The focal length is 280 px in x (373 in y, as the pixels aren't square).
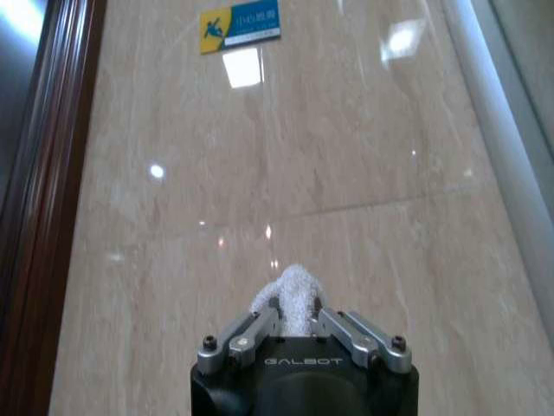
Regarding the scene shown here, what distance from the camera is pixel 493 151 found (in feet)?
1.235

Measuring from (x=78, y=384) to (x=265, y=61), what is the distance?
43.8 cm

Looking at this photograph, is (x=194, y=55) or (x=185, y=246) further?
(x=194, y=55)

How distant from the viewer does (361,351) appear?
128 mm

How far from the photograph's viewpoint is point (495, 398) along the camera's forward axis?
0.999 feet

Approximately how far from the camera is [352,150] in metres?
0.404

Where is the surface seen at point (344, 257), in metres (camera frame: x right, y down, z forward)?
(0.082, 0.044, 0.362)

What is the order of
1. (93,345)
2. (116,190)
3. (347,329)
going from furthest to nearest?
(116,190), (93,345), (347,329)

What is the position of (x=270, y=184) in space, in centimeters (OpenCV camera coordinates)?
(-1.4, -3.0, 40.3)

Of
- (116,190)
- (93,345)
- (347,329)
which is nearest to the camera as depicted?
(347,329)

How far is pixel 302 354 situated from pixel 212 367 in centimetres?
4.3

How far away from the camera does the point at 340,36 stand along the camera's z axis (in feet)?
1.525

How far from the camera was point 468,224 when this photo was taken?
0.359 m

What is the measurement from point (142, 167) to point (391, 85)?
15.60 inches

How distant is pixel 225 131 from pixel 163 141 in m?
0.101

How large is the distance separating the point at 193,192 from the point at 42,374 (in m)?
0.251

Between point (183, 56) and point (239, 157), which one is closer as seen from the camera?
point (239, 157)

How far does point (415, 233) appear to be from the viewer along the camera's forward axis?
0.362 m

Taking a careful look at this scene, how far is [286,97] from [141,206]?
0.253 metres

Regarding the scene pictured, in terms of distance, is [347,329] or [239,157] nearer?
[347,329]

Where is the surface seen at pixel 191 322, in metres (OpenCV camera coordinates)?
(-0.114, 0.107, 0.359)

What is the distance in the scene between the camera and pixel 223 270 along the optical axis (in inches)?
14.74

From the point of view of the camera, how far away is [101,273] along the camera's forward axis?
0.392 meters
